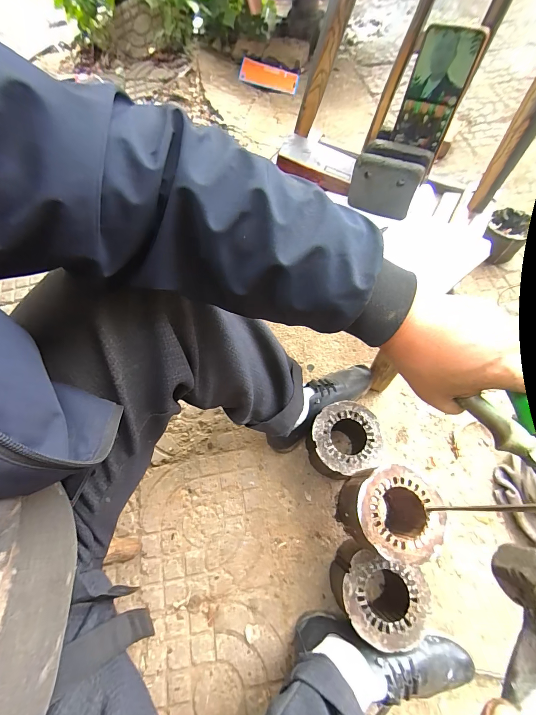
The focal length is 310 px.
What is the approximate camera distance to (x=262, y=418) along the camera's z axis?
0.52m

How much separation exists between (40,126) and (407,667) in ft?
2.31

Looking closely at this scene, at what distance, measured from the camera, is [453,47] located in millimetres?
408

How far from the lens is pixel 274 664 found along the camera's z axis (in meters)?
0.52

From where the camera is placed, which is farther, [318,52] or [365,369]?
[365,369]

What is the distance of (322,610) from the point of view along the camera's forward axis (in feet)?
1.79

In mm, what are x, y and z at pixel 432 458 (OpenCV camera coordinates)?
(353, 215, 655)

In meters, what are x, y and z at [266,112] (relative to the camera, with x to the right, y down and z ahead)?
(-0.005, -0.947, 1.184)

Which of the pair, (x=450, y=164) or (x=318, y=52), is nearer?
(x=318, y=52)

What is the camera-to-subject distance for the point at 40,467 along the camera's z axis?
0.17 m

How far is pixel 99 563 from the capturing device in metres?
0.38

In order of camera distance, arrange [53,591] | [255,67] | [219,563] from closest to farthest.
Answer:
[53,591] < [219,563] < [255,67]

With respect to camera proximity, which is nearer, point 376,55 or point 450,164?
point 450,164

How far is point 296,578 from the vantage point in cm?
56.8

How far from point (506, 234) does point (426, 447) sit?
596mm

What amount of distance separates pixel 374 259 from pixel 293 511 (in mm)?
540

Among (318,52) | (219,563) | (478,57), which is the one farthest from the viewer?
(219,563)

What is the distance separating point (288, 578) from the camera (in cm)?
56.8

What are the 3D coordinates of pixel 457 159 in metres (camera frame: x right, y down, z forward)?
(0.665, -0.697, 1.076)

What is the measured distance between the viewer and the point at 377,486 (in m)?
0.44

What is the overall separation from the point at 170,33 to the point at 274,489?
1.56 meters

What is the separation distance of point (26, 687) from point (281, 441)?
462 millimetres

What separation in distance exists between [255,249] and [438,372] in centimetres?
18.4
